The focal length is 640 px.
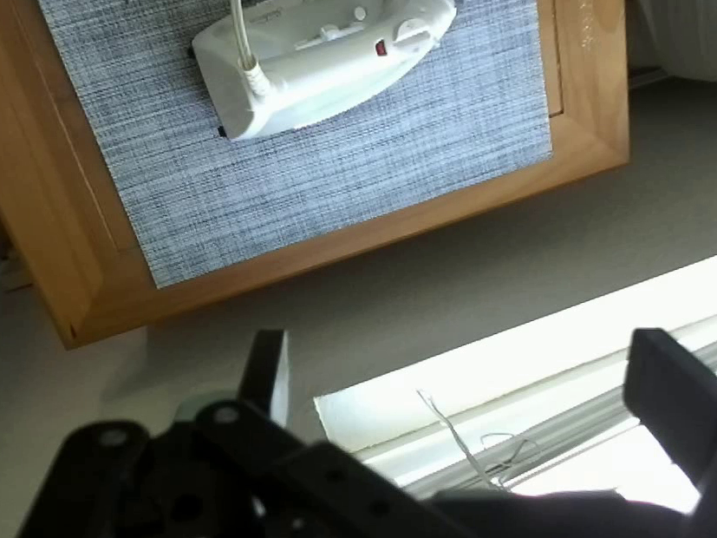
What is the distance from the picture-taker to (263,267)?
659 millimetres

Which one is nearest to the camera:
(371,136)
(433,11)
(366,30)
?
(366,30)

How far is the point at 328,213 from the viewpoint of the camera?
65.7 centimetres

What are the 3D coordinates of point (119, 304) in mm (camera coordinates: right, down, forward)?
(-241, 35, 631)

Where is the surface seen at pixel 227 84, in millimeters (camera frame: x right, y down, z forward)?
(-103, -145, 499)

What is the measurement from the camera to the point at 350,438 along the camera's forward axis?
0.602 metres

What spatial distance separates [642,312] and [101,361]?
57.8 cm

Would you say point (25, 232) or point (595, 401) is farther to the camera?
point (595, 401)

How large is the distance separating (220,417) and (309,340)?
55.5cm

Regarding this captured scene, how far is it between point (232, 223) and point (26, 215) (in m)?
0.188

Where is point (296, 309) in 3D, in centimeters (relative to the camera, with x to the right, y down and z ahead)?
(-7.0, 4.6, 71.3)

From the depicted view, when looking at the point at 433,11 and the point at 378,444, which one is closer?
the point at 433,11

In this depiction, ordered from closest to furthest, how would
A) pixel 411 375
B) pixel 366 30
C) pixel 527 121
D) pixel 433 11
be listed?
1. pixel 366 30
2. pixel 433 11
3. pixel 411 375
4. pixel 527 121

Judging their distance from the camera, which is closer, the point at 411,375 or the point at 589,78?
the point at 411,375

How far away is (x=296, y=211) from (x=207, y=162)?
0.329 ft

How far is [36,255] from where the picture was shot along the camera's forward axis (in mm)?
593

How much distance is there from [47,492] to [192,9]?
0.541 m

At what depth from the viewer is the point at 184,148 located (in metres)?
0.596

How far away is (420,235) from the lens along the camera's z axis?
78.0 centimetres

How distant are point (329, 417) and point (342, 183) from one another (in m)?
0.234

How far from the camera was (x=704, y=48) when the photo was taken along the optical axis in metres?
0.872

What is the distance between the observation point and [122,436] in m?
0.107

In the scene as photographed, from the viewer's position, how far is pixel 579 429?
1.974 ft
